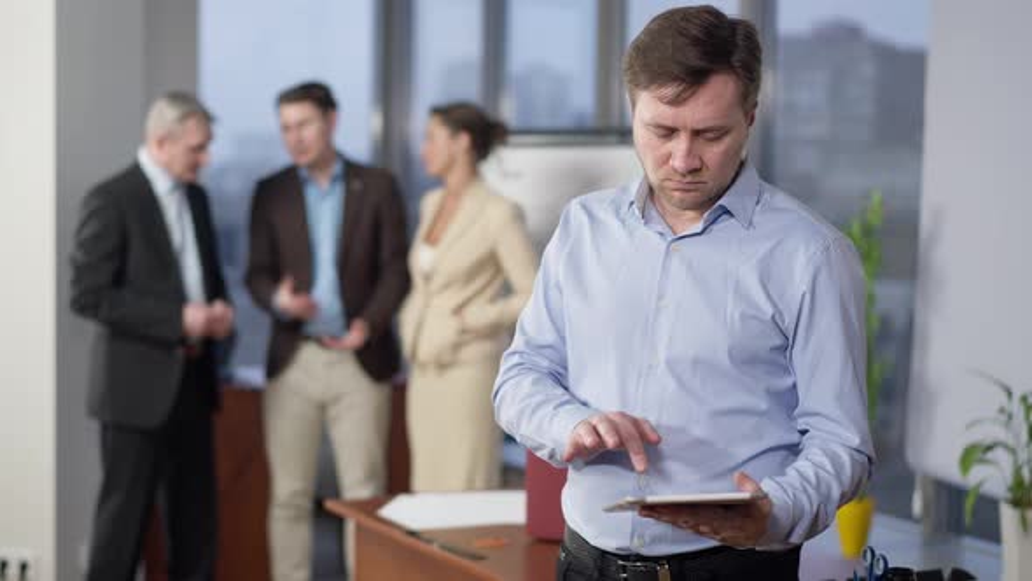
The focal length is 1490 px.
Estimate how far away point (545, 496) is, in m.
3.31
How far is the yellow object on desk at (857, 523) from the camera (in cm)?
426.6
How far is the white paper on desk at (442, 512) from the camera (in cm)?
366.6
